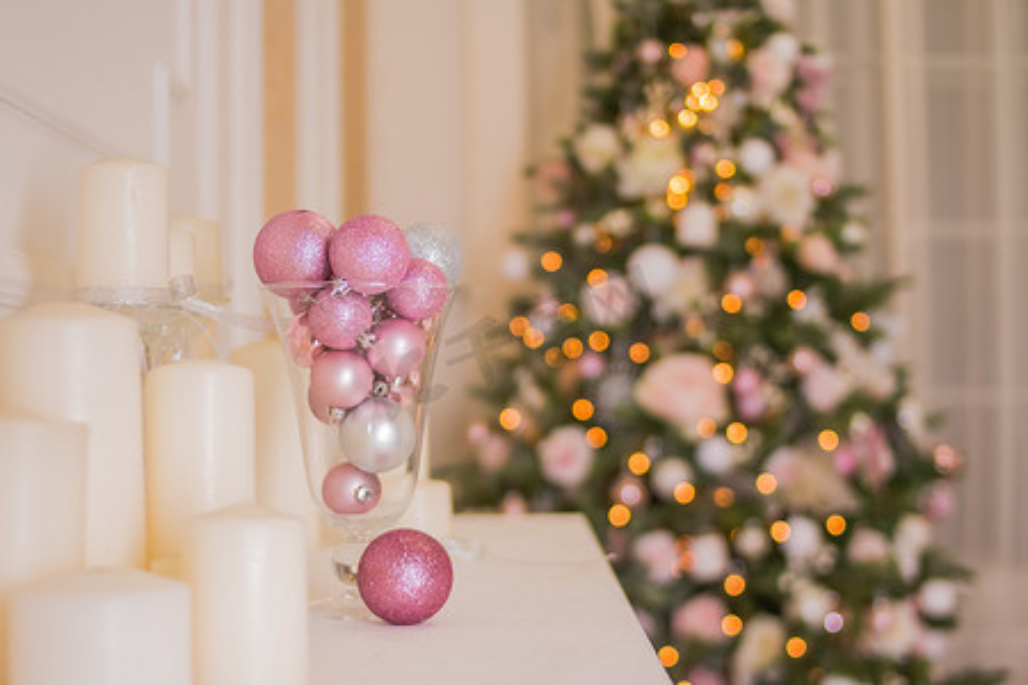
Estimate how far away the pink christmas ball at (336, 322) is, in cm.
77.1
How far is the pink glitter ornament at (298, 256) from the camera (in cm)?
79.2
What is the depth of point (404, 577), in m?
0.78
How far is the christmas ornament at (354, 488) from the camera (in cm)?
83.1
